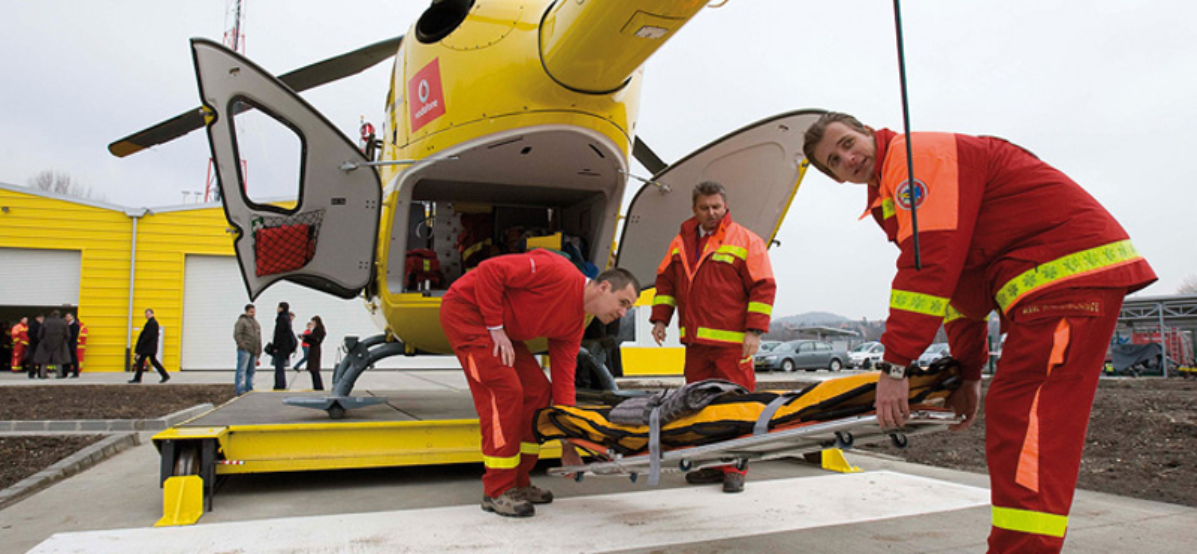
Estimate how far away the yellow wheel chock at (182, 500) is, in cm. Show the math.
Opposite edges: (179, 476), (179, 526)
True size ≈ 22.7 cm
Apparent size = 526 − 476 = 50 px
Focal length ≈ 680 px
Distance from the camera = focal length × true size ÷ apparent size = 680 × 22.7 ÷ 50 = 308.7 cm
